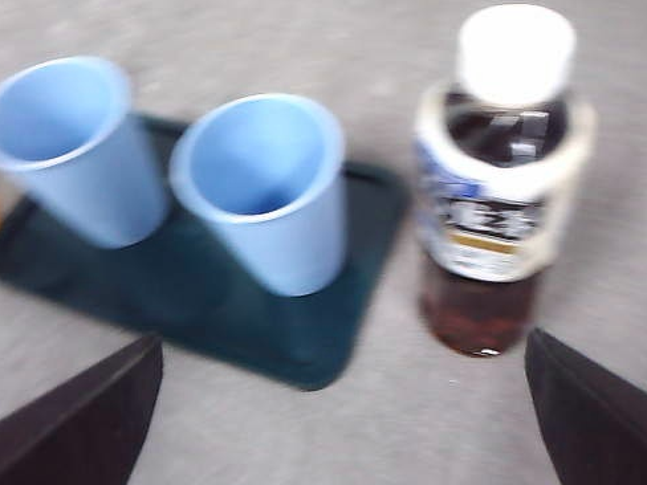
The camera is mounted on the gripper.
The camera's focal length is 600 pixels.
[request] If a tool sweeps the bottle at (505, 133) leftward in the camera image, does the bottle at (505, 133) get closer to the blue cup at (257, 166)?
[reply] yes
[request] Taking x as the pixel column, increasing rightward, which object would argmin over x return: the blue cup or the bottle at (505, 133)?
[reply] the blue cup
